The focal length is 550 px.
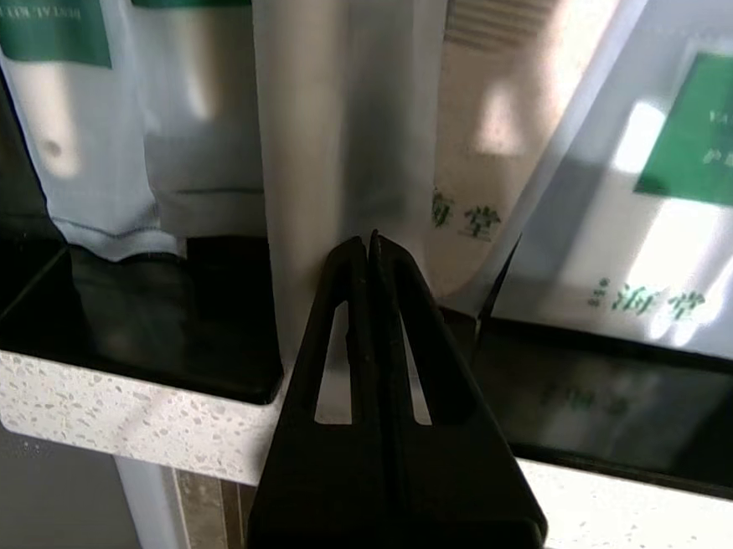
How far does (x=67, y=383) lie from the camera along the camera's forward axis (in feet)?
0.683

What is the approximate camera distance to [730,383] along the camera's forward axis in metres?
0.142

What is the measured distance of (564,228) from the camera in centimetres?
12.8

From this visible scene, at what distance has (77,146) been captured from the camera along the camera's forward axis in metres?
0.129

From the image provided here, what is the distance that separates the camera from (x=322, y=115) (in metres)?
0.111

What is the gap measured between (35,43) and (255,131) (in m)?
0.051

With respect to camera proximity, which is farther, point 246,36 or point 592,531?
point 592,531

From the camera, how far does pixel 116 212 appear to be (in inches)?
5.60

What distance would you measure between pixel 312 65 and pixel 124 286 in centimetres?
8.7

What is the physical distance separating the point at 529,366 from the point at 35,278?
136 mm

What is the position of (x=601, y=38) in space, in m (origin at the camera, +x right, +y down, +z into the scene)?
(0.043, -0.043, 0.103)

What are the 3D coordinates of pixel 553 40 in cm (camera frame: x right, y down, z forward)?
(3.5, -4.4, 10.5)

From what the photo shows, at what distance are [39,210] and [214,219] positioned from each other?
0.052 metres

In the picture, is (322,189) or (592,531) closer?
(322,189)

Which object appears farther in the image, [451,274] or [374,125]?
[451,274]

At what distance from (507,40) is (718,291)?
7.6 centimetres

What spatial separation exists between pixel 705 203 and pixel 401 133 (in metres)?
0.064

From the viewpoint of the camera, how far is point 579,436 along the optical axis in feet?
0.420

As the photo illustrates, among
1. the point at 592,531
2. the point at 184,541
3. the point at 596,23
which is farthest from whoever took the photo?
the point at 184,541

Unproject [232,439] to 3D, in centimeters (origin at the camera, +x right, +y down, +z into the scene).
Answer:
(-5.4, 6.7, 21.4)

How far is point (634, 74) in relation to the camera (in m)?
0.106

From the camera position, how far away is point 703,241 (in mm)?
123

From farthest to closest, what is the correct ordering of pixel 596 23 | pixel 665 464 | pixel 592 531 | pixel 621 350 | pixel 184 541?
pixel 184 541, pixel 592 531, pixel 621 350, pixel 665 464, pixel 596 23
